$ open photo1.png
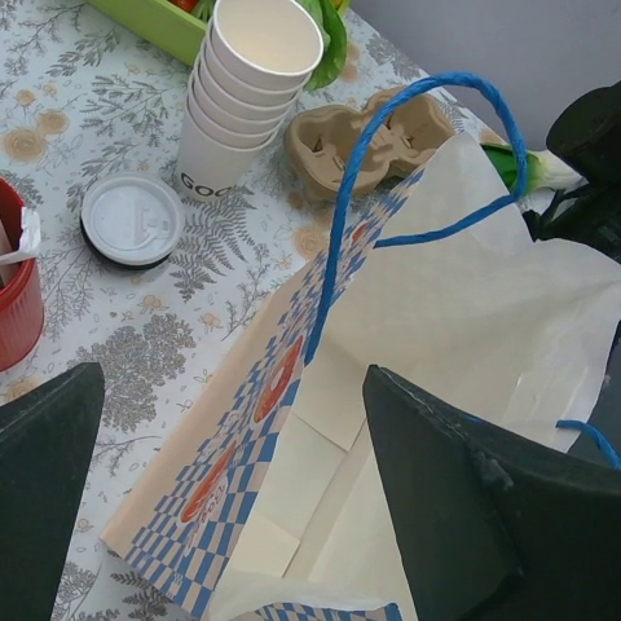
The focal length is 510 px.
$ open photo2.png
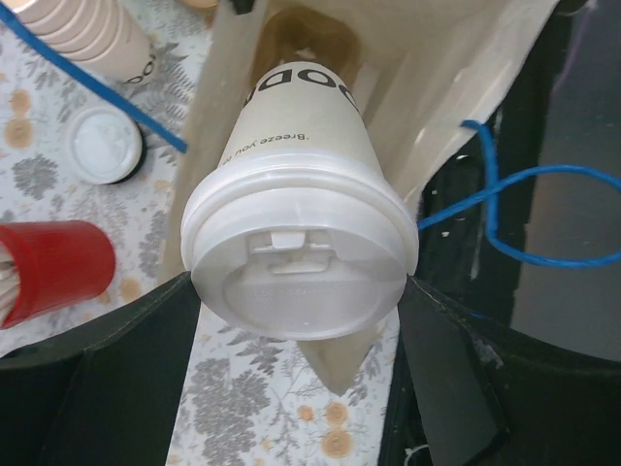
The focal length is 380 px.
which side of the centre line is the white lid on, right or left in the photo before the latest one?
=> left
